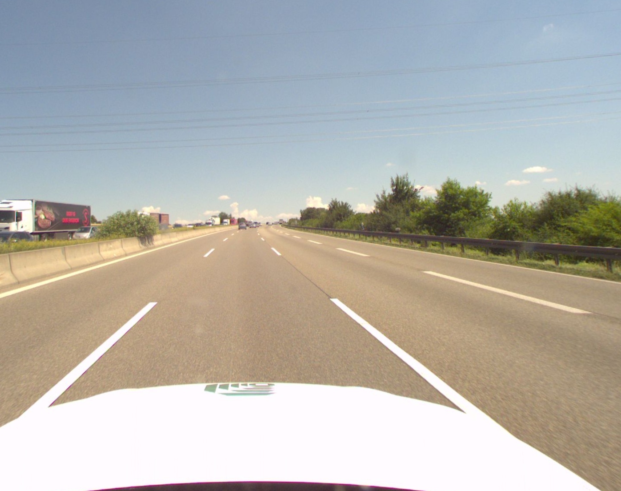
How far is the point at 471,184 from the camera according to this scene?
3201 centimetres

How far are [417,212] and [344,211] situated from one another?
3501 centimetres

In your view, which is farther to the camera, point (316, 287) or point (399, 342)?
point (316, 287)

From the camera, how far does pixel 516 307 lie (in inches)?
327

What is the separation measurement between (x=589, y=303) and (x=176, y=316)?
24.5 feet

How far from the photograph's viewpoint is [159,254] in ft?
69.1

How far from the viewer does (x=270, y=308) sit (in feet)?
25.5

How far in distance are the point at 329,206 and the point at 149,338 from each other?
227ft

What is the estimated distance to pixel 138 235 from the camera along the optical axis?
23821 mm

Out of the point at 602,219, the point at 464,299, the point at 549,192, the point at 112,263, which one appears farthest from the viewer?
the point at 549,192

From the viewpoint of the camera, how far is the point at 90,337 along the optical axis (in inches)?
216

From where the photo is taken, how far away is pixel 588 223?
18642 mm

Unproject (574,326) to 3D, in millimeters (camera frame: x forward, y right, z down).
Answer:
(7030, 3643, 1105)

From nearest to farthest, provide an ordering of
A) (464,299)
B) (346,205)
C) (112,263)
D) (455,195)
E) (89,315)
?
(89,315) → (464,299) → (112,263) → (455,195) → (346,205)

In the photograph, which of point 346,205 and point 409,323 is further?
point 346,205

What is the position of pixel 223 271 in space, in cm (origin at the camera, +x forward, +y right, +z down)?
(1355, -284, 81)

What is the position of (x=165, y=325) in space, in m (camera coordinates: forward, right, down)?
(6.31, -2.22, 1.20)

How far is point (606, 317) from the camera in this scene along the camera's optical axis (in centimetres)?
770

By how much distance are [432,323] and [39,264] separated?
10.9m

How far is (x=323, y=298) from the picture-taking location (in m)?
8.99

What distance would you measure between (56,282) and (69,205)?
118 feet

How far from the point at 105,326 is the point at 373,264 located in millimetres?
11309

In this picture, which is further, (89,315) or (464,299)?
(464,299)
